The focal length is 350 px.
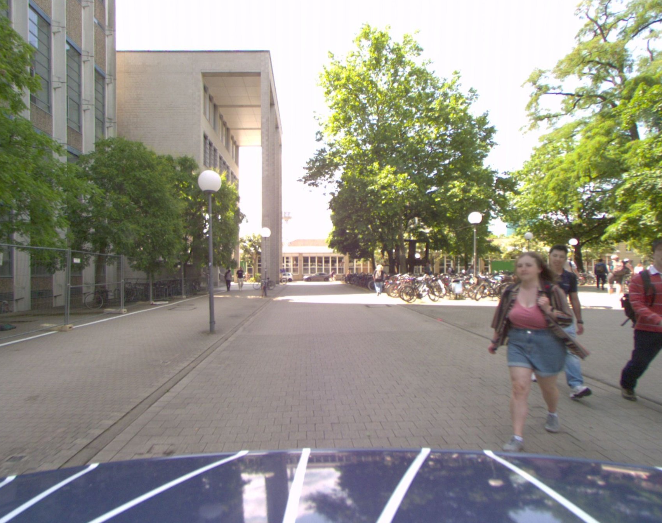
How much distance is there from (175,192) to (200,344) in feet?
44.8

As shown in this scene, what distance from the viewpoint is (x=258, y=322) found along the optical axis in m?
11.2

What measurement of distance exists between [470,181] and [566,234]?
19.3 metres

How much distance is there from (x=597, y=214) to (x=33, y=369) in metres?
47.6

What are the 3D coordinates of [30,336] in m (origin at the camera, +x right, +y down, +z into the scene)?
(-7.22, 1.80, 7.93)

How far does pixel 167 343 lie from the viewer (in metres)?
7.72

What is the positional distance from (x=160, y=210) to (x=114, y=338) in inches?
314

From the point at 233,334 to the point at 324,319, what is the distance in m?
3.39

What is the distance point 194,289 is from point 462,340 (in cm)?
1875

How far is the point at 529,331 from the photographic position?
3121mm

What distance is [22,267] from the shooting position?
16.4 m

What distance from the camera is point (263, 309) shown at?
48.3 feet

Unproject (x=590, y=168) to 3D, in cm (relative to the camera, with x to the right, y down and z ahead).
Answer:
(1661, -597, 2423)

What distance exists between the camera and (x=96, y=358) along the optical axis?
20.5 ft

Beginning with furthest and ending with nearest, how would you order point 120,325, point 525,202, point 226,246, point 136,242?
1. point 525,202
2. point 226,246
3. point 136,242
4. point 120,325

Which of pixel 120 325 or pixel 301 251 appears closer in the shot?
pixel 120 325

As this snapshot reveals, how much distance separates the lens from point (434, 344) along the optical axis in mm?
7631

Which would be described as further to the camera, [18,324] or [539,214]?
[539,214]

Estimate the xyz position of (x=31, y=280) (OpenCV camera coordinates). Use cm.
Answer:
(-1563, 102, 1731)

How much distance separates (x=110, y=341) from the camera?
7.72 metres

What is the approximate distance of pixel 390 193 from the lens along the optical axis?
919 inches

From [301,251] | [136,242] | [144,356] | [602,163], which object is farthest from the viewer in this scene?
[301,251]

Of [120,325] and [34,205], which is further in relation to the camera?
[120,325]
